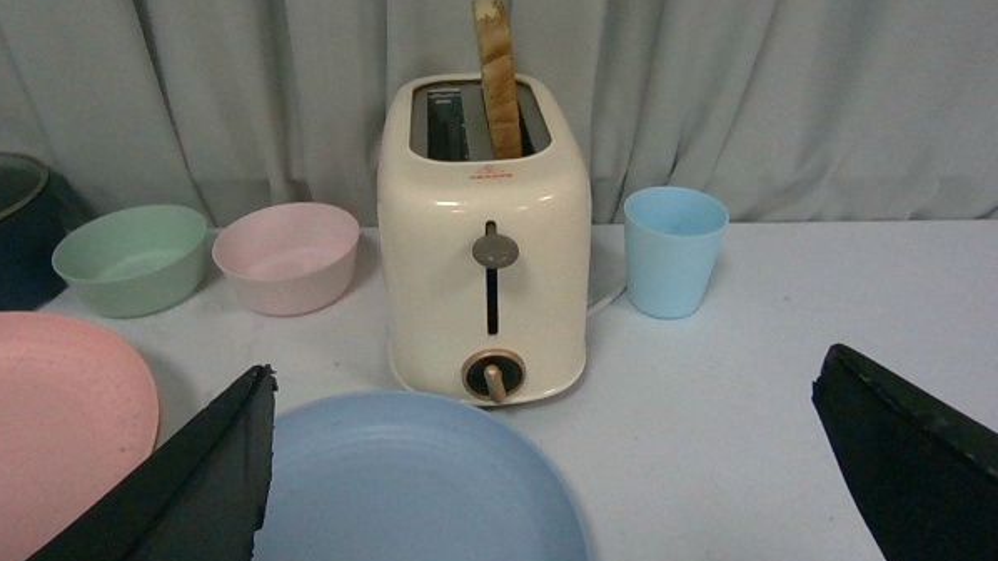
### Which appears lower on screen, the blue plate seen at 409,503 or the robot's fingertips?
the blue plate seen at 409,503

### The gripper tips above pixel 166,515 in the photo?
yes

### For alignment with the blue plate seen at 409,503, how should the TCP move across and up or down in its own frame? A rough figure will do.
left by 4 cm, down by 25 cm

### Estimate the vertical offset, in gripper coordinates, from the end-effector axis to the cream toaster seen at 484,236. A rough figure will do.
down by 11 cm

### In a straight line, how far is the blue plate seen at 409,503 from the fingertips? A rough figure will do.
approx. 30 cm

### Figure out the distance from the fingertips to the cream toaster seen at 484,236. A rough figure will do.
approx. 25 cm

